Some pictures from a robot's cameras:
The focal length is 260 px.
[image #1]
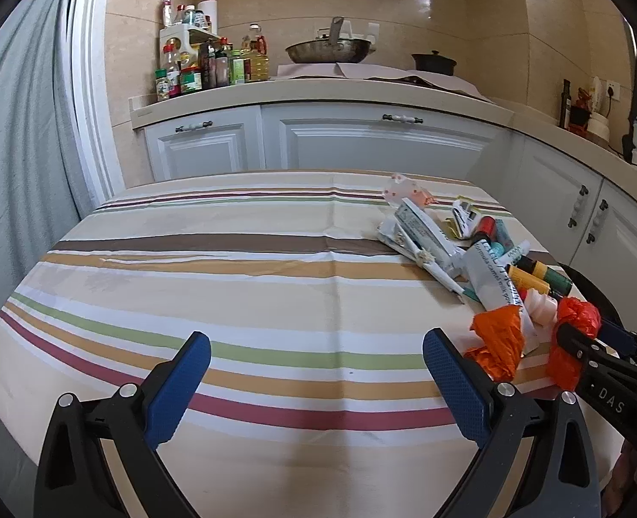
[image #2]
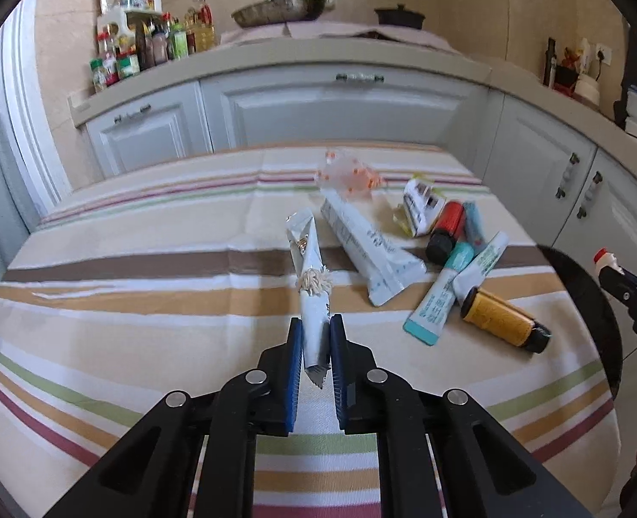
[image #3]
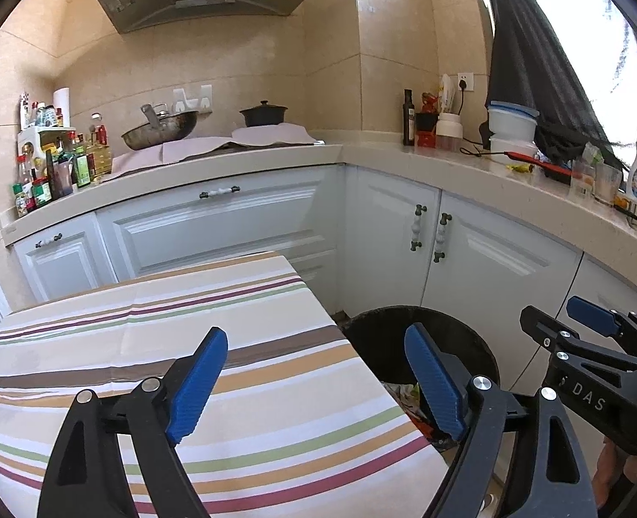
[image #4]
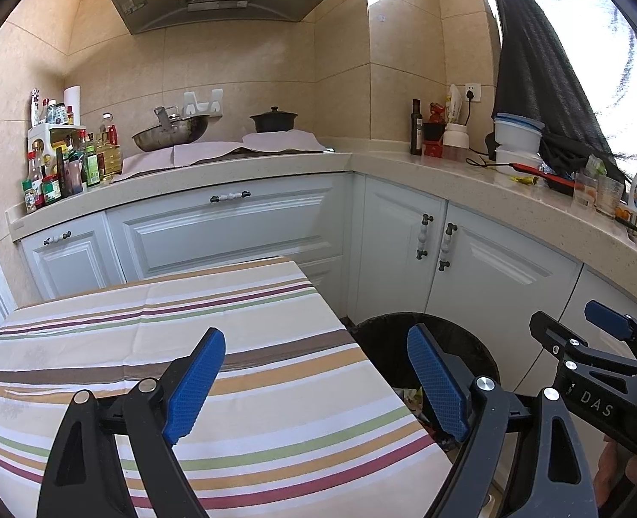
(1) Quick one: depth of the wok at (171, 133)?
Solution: 704 mm
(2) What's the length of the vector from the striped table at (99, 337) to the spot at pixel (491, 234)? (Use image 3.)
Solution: 702 mm
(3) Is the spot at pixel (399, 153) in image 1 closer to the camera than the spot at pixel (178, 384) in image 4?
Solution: No
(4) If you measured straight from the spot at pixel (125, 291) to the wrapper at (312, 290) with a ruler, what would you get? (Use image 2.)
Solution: 165 mm
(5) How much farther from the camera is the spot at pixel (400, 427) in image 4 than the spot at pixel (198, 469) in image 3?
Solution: 52 mm
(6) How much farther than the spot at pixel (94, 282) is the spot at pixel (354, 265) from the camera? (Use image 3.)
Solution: 347 mm
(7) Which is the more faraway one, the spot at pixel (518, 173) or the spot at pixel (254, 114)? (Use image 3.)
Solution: The spot at pixel (254, 114)
